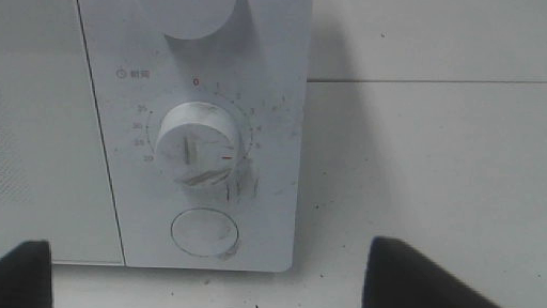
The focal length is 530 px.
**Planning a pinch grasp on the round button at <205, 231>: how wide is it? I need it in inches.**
Probably around 1.4 inches.

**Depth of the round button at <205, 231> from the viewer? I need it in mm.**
It's roughly 283 millimetres from the lens.

